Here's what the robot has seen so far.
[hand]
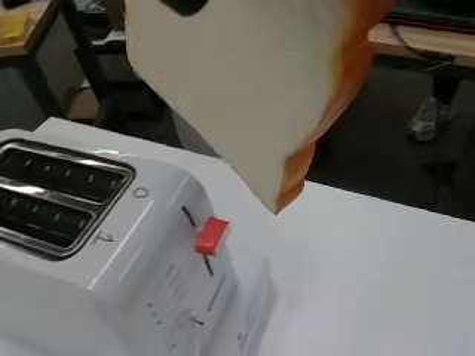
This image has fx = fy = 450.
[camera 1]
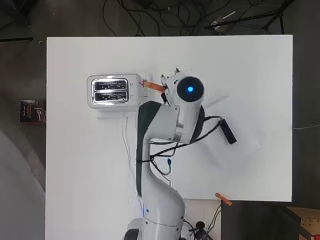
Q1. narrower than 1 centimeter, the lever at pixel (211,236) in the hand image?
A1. no

